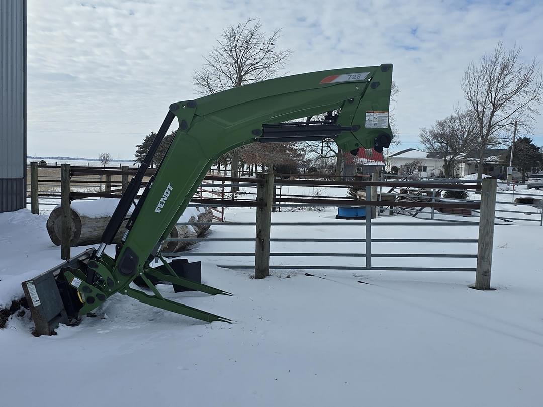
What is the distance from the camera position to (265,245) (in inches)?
183

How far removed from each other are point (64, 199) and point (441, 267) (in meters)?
5.23

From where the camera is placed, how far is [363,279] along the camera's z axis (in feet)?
15.6

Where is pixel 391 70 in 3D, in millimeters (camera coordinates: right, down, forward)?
(900, -1001, 2977)

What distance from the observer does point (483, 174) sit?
46.7m

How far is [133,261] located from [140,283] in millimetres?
1013

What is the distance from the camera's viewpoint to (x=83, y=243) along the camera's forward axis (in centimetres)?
642

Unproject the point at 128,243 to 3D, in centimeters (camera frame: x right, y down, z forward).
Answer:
(-117, 33, 324)

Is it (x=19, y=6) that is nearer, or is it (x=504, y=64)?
(x=19, y=6)

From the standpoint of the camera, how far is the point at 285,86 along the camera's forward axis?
3.04 meters

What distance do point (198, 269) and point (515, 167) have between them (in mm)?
51139

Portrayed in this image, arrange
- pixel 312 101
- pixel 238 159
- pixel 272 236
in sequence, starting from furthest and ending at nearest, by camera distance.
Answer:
pixel 238 159
pixel 272 236
pixel 312 101

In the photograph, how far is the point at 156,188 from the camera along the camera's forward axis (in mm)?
3174

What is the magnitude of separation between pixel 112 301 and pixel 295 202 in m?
2.33

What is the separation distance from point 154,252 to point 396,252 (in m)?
4.82

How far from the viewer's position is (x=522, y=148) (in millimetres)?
42719

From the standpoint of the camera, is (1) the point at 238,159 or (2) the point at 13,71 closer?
(2) the point at 13,71

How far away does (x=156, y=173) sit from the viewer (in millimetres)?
3186

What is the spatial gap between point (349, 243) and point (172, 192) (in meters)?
5.30

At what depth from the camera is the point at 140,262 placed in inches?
128

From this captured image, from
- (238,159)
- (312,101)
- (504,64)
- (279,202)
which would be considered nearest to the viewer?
(312,101)

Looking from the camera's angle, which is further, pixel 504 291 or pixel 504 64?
pixel 504 64

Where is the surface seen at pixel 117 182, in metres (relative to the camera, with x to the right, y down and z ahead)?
(-4.13, -0.57, 10.62)
